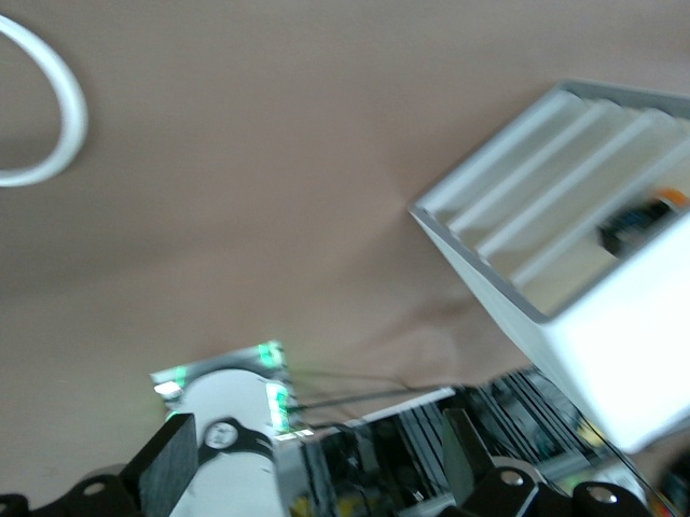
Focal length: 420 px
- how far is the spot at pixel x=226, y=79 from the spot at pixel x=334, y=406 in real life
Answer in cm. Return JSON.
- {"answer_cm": 58.2}
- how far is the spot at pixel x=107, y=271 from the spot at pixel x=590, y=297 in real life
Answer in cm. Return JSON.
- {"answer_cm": 53.6}
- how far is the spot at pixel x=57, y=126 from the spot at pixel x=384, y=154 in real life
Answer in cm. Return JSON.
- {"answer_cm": 36.9}
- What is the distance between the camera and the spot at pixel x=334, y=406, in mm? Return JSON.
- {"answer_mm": 780}
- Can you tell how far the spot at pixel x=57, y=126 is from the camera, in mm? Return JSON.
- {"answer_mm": 428}
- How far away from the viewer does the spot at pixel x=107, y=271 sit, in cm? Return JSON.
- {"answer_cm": 52.2}
